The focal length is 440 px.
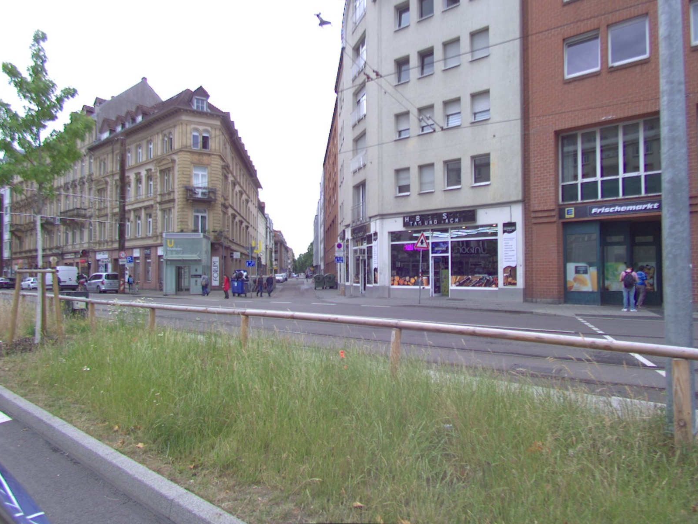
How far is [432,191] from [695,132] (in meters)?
19.6

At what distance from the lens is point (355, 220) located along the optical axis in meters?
27.8

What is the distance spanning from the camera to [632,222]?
18.6 m

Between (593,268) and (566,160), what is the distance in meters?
4.76

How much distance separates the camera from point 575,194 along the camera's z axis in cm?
1873

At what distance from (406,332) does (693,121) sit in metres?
8.46

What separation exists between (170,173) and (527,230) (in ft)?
104

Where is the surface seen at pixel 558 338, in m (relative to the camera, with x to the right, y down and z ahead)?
(4.71, 1.67, 9.83)

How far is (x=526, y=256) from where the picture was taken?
19547mm

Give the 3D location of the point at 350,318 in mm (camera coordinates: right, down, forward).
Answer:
(52, 1871, 14817)

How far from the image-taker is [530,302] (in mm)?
19434

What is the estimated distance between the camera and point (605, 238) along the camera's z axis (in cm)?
1880

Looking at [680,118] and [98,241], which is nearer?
[680,118]

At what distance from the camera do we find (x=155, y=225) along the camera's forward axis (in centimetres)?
4010

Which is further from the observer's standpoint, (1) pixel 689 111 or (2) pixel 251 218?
(2) pixel 251 218

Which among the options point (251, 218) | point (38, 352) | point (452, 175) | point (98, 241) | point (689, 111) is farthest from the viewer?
point (251, 218)

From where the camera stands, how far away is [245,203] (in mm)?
57639

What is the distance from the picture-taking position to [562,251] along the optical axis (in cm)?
1875

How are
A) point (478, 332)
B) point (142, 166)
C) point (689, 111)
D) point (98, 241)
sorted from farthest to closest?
point (98, 241), point (142, 166), point (478, 332), point (689, 111)

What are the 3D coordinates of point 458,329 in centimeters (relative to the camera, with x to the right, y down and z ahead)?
(292, 176, 1161)

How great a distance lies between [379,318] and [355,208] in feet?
46.9

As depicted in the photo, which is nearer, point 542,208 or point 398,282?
point 542,208

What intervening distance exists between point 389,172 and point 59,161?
58.2ft
